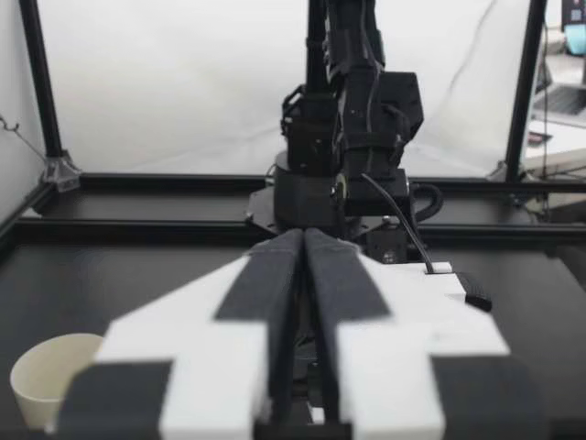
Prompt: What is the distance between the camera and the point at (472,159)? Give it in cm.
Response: 94 centimeters, roughly.

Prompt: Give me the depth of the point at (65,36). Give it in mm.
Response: That's 785 millimeters.

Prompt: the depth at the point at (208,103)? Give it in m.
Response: 0.87 meters or so.

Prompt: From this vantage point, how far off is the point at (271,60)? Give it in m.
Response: Roughly 0.85 meters from the viewpoint.

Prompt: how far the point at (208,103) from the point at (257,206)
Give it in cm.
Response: Estimated: 19 centimeters.

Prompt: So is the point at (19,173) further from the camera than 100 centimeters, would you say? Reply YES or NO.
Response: NO

